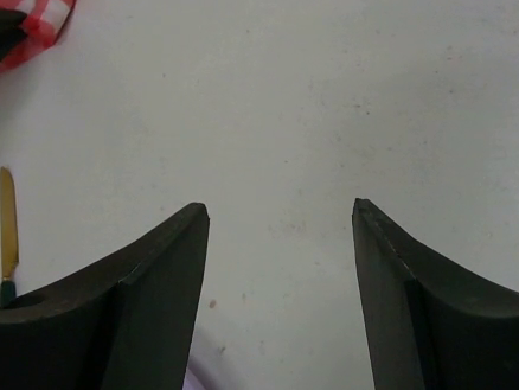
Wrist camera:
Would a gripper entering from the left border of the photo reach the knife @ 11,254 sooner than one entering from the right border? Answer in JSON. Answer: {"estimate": "yes"}
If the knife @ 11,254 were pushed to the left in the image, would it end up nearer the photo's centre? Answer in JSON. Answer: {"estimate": "no"}
